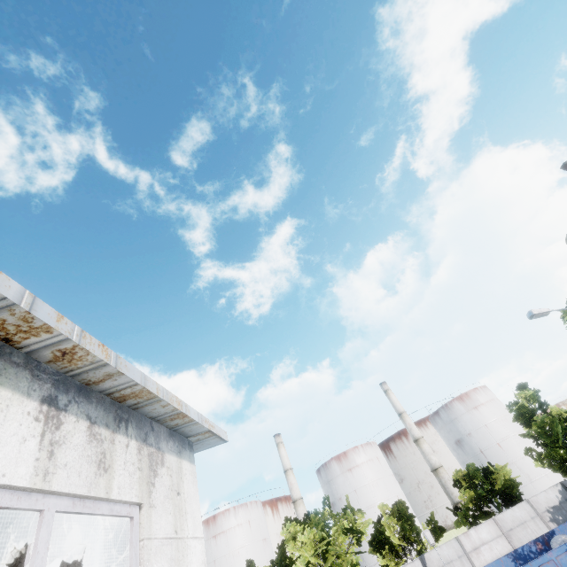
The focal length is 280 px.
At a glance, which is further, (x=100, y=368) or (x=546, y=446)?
(x=546, y=446)

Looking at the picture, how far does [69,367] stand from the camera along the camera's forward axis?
2.72 metres

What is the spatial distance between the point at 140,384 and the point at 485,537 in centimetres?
2871

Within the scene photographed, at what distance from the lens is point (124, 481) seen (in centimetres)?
294

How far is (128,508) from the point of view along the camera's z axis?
292cm

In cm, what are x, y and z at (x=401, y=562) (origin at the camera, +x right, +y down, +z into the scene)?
(879, 2070, 2106)

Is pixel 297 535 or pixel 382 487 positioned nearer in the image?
pixel 297 535

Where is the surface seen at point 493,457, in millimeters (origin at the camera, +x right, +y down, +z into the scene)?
(34442, 28496, 46406)

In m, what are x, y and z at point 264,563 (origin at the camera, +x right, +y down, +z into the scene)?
(-3.11, 45.57, 46.22)

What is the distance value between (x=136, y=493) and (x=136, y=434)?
62cm

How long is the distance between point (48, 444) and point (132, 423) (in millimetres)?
1209

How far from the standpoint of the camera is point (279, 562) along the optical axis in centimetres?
2330

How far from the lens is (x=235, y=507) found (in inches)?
1969

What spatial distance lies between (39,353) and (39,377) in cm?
21

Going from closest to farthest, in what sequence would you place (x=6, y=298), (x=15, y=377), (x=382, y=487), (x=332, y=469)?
(x=6, y=298), (x=15, y=377), (x=382, y=487), (x=332, y=469)

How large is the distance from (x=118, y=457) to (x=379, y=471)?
58.3 meters

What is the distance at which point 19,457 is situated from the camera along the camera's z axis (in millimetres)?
2062

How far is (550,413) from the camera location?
24422mm

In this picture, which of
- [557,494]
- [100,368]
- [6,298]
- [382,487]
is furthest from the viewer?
[382,487]

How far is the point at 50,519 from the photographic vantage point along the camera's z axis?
215cm

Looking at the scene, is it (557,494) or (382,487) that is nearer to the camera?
(557,494)

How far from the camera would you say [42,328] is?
2.31 m

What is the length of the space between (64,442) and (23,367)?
2.42ft
